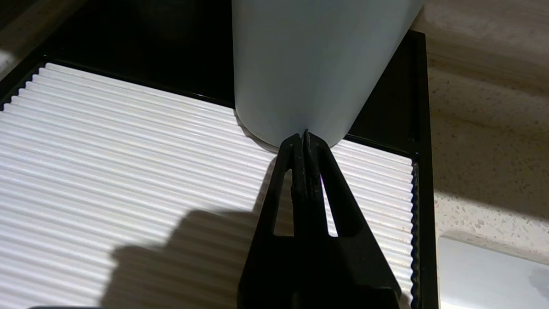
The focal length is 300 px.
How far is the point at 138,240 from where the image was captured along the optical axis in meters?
0.112

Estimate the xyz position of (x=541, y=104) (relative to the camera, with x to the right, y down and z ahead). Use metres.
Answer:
(0.210, -0.039, 0.231)

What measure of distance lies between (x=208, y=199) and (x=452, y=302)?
0.543 ft

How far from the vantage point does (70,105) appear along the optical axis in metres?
0.142

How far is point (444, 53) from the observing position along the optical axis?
0.225 metres

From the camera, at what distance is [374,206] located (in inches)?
5.20

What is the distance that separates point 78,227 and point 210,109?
0.075 meters

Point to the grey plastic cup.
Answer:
(319, 59)

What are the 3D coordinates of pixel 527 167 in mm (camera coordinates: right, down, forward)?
(203, 10, 234)

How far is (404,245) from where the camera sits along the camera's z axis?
12.5 cm

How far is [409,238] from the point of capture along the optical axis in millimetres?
127

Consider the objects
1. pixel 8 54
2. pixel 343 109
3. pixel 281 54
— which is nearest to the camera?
pixel 281 54

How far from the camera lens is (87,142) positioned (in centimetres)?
13.3

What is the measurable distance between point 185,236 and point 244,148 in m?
0.047

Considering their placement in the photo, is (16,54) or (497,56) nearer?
(16,54)

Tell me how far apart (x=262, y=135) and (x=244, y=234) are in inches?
1.75

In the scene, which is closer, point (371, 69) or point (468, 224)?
point (371, 69)

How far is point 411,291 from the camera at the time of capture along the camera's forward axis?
117mm
